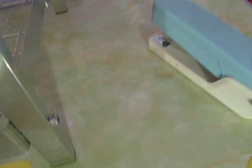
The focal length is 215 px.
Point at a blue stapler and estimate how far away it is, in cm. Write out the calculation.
Position in the image: (217, 63)
Endpoints: (193, 81), (233, 27)
Apparent span = √((233 − 193)² + (81 − 27)²) = 67 px
Physical span ≈ 6.4 cm
Distance = focal length × physical span / apparent span = 215 × 6.4 / 67 = 20.5 cm
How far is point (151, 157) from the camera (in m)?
0.179
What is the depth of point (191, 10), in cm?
21.0
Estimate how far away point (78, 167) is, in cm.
17.9
